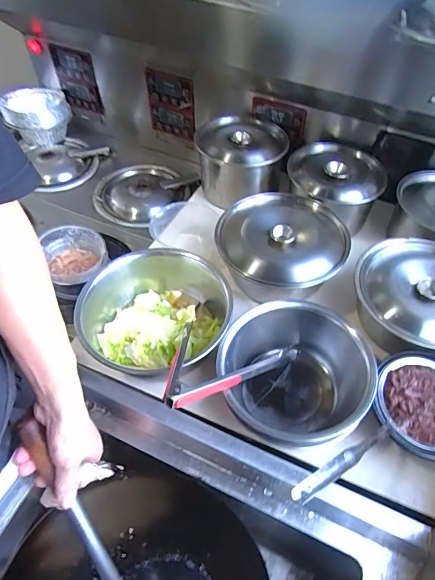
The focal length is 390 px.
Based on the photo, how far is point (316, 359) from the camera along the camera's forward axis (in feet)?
2.207

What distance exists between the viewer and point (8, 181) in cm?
34.5

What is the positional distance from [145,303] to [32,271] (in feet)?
1.014

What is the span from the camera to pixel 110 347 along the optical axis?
2.246 feet

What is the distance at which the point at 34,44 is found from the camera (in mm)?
1259

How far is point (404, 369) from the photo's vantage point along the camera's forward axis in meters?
0.610

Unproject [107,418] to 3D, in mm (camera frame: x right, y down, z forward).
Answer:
(-163, 194, 588)

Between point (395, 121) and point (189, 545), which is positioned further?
point (395, 121)

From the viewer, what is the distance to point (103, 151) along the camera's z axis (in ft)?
4.237

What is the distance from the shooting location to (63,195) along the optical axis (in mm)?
1126

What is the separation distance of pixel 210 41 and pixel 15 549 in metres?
0.940

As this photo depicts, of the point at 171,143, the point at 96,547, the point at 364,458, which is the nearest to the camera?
the point at 96,547

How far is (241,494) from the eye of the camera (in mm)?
533

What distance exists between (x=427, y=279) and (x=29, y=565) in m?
0.795

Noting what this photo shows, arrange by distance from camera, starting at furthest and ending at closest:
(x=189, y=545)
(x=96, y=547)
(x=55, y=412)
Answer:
(x=189, y=545)
(x=96, y=547)
(x=55, y=412)

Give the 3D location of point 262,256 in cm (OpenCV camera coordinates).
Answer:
(8.7, -6.2, 74.0)

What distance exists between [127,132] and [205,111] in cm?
27.5

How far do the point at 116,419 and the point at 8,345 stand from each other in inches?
8.21

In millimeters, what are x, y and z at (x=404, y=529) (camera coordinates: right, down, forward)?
(253, 324, 492)

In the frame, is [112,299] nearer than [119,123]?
Yes

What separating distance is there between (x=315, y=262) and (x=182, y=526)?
0.524 m

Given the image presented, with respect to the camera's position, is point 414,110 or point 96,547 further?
point 414,110

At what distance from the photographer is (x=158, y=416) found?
58.8 cm
